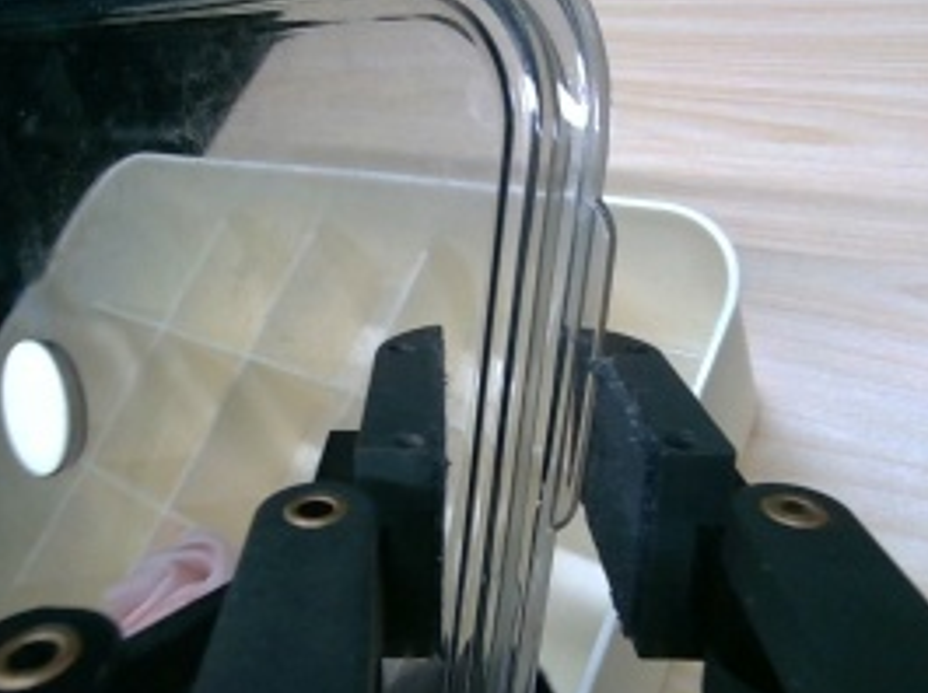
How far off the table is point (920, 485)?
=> Its height is 0.0 cm.
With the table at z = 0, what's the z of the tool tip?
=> I'd estimate 14.3 cm.
